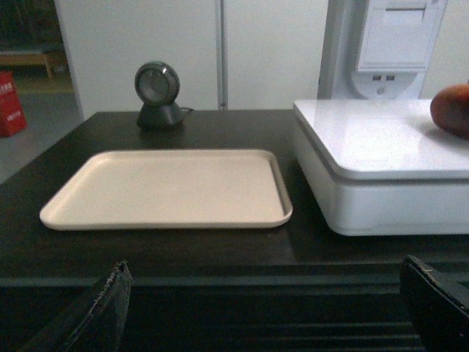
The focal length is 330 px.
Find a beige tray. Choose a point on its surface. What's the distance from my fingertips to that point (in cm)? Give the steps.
Where the fingertips would meet: pixel (263, 277), depth ≈ 10.0 cm
Beige tray: pixel (159, 188), depth ≈ 46.9 cm
Ahead = object depth - fingertip depth = 46.9 - 10.0 = 36.9 cm
Right of the fingertips ≈ -11.6 cm
Down from the fingertips ≈ -4.4 cm
Straight-line distance = √(ahead² + right² + down²) = √(36.9² + (-11.6)² + (-4.4)²) = 38.9 cm
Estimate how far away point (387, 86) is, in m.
0.601
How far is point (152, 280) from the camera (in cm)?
33.1
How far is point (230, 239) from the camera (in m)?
0.366
